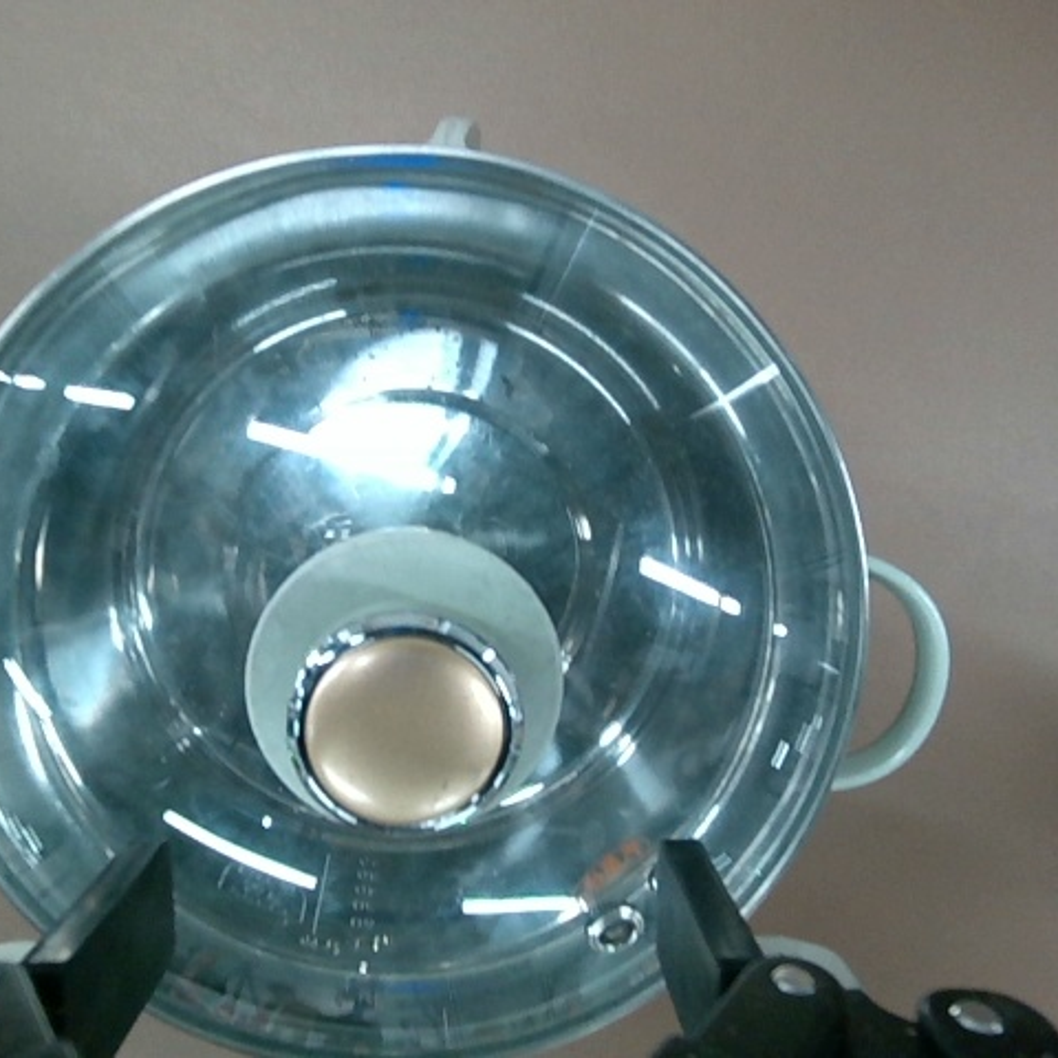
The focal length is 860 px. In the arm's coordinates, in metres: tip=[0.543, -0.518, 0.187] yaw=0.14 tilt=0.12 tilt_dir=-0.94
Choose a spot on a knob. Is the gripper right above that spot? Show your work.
Knob: pixel (406, 726)
Going straight down, the gripper lands at: (416, 846)
Error right in the picture ≈ -0.002 m
Error up in the picture ≈ 0.024 m
Picture right, in the arm's axes = (cos(yaw), sin(yaw)) = (cos(0.14), sin(0.14)) = (0.990, 0.140)
Picture up, in the arm's axes = (-sin(yaw), cos(yaw)) = (-0.140, 0.990)
Move = error right · picture right + error up · picture up = -0.002 · (0.990, 0.140) + 0.024 · (-0.140, 0.990) = (-0.005, 0.023) m
Goal = tip + move = (0.543, -0.518) + (-0.005, 0.023) = (0.538, -0.495) m
Distance to move = √((-0.005)² + 0.023²) = 0.024 m
Lined up (within 0.02 m)? 0.024 ≥ 0.02, so no
